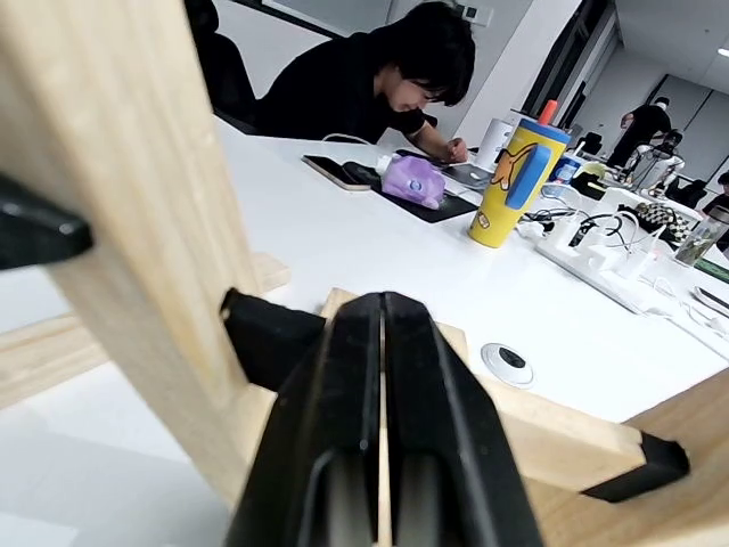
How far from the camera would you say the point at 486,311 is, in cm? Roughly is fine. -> Close to 38 cm.
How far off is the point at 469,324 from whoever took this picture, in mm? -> Approximately 347 mm.
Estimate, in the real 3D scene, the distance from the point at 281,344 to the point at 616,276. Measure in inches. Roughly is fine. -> 26 in
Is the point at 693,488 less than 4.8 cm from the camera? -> no
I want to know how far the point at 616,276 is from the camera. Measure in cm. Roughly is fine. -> 59 cm, roughly.
